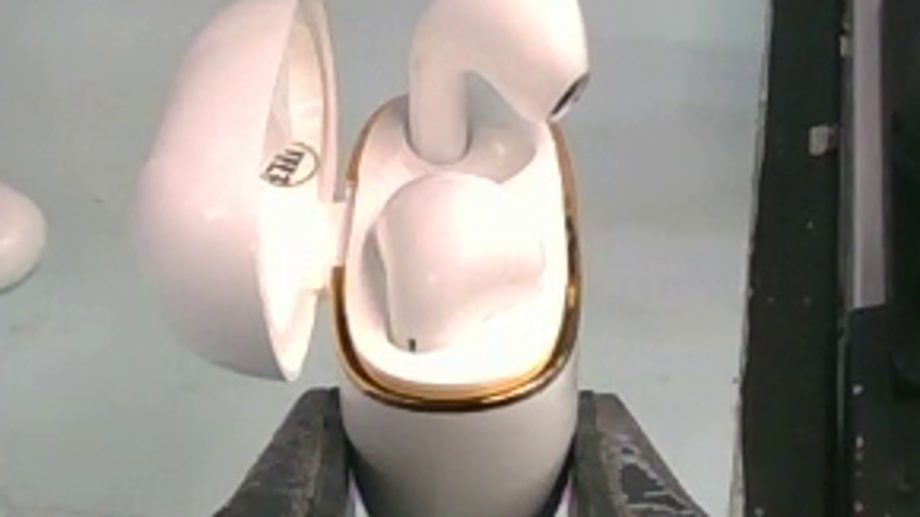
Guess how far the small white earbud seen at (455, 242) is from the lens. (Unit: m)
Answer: I'd estimate 0.119 m.
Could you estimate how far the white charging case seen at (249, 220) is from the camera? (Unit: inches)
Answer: The camera is 4.4 in from the white charging case seen at (249, 220).
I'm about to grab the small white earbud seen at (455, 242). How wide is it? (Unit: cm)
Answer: I'd put it at 1.4 cm.
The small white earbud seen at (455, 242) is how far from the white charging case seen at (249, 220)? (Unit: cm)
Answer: Somewhere around 1.8 cm.
